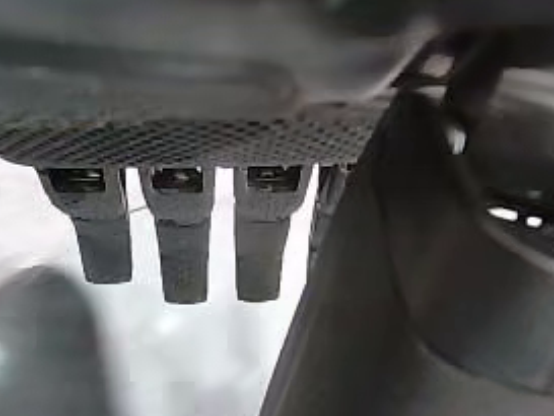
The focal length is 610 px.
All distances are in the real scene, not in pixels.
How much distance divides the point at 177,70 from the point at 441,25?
22 millimetres

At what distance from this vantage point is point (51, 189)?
4.75 inches

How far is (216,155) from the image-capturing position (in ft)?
0.303

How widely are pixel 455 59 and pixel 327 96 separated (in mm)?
13

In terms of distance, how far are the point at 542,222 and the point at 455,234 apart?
1.1cm

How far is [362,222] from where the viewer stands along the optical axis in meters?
0.063

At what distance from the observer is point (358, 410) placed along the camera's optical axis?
6.0cm

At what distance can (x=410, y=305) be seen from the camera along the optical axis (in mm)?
56

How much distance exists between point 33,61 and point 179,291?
0.122 m

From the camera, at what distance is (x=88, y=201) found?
0.127 meters

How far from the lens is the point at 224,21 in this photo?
0.054 metres

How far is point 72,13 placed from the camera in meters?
0.052

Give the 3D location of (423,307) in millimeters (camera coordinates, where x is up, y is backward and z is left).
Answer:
(-9, -55, -13)

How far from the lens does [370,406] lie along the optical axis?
0.059 m

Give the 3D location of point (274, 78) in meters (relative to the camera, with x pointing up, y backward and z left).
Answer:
(0.011, -0.061, 0.000)

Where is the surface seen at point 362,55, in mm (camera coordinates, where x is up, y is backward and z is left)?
(13, -58, -7)
